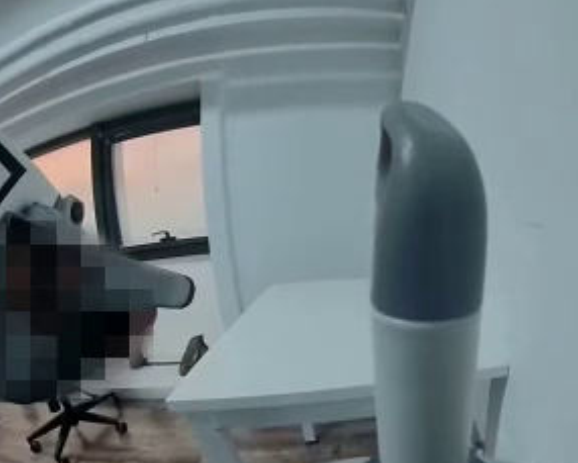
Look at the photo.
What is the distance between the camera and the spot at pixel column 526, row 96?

36.0 cm

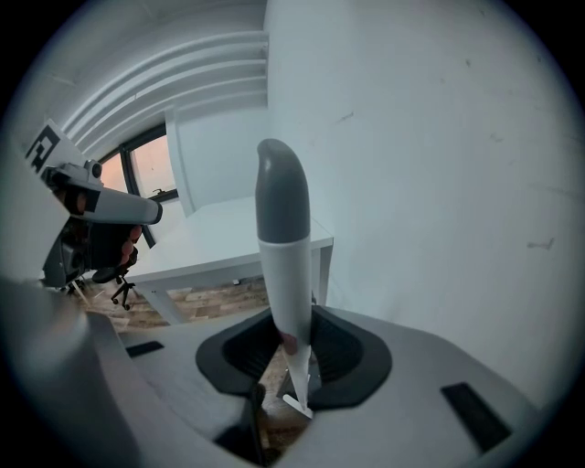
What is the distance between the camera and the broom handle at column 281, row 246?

6.2 cm

